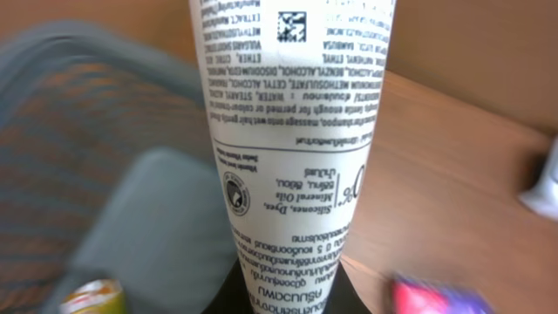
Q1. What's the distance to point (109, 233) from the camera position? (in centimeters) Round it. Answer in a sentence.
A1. I'd say 44 cm.

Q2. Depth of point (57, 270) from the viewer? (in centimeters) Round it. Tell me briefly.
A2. Looks like 41 cm.

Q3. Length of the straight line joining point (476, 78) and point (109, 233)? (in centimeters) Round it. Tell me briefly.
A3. Somewhere around 69 cm.

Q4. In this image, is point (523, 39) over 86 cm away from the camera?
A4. No.

